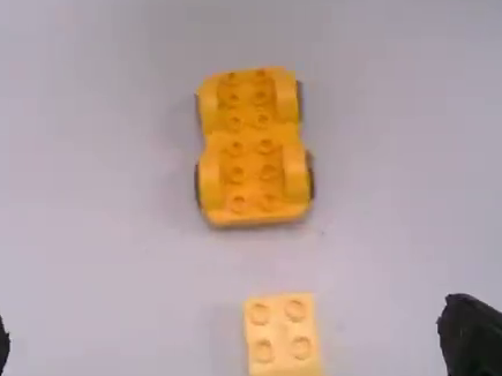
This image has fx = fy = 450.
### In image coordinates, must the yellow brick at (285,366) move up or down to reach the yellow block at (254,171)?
up

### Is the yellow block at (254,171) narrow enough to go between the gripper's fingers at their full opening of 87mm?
yes

